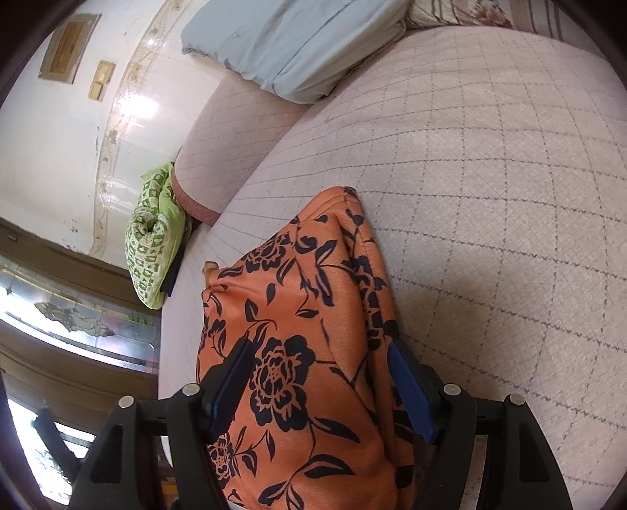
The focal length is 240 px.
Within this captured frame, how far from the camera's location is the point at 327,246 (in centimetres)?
17.0

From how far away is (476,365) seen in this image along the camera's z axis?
107mm

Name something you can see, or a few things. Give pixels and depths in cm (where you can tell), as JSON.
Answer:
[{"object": "folded light blue blanket", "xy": [289, 42]}, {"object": "garment", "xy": [298, 333], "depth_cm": 16.0}]

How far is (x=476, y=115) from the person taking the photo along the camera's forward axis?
14.0 cm

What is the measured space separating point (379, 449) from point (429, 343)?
0.07m

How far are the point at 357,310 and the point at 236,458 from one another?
0.15m

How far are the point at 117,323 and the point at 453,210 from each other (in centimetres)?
156.0

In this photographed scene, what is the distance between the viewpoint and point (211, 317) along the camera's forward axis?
0.896ft

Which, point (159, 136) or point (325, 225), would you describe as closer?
point (325, 225)

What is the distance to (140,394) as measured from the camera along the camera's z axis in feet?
3.19

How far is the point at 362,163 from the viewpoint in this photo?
0.23m

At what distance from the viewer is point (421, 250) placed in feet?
0.52

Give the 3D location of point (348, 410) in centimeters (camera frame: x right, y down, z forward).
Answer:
(1.7, 7.0, 11.2)

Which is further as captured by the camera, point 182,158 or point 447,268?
point 182,158

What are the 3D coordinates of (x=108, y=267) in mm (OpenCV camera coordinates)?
(-1279, -48, 1095)

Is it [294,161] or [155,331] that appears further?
[155,331]

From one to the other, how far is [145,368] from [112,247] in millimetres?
772

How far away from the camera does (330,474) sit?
90 millimetres
